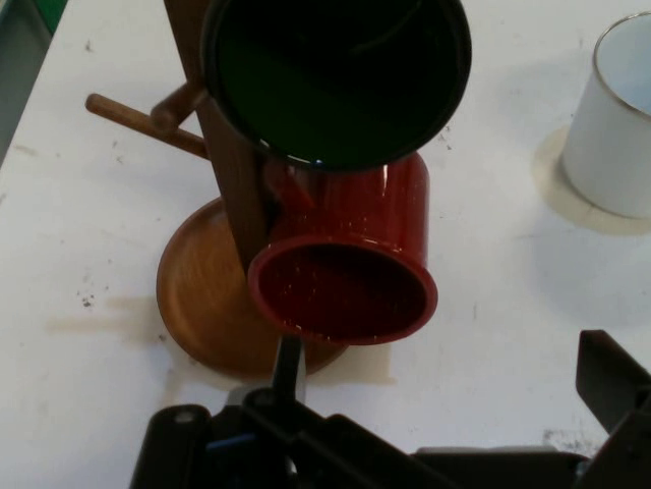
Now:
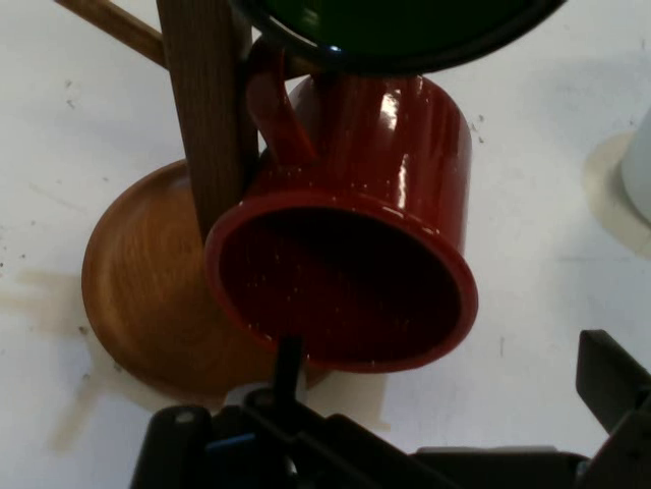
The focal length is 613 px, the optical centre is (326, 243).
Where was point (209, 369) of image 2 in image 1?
[258, 355]
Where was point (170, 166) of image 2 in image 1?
[207, 205]
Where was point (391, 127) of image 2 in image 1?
[364, 179]
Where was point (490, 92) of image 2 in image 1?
hidden
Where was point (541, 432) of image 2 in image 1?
[507, 373]
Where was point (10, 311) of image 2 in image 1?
[106, 330]
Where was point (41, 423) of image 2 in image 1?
[144, 408]
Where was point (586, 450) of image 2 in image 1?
[541, 382]
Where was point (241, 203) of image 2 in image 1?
[269, 245]
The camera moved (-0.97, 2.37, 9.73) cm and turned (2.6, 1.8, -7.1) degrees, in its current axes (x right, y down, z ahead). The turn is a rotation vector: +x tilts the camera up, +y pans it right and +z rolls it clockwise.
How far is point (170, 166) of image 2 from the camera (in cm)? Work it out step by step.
Match in image 1: (207, 205)
Lens distortion: small
Without the rotation = (207, 205) rotated by (-2.6, -1.8, 7.1) degrees = (191, 217)
Disparity in y = 217 − 166 = 51 px
Pixels from centre = 217 − 243 = -26 px
Depth = (focal length × move down − pixels from centre × move ahead) ÷ disparity = (613 × 2.37 − (-26) × 9.73) ÷ 51 = (1452.81 − (-252.98)) ÷ 51 = 1705.79 ÷ 51 = 33.4 cm
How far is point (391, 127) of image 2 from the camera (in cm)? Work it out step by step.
Match in image 1: (364, 179)
Lens distortion: small
Without the rotation = (364, 179) rotated by (-2.6, -1.8, 7.1) degrees = (351, 211)
Disparity in y = 211 − 127 = 84 px
Pixels from centre = 211 − 243 = -32 px
Depth = (focal length × move down − pixels from centre × move ahead) ÷ disparity = (613 × 2.37 − (-32) × 9.73) ÷ 84 = (1452.81 − (-311.36)) ÷ 84 = 1764.17 ÷ 84 = 21.0 cm
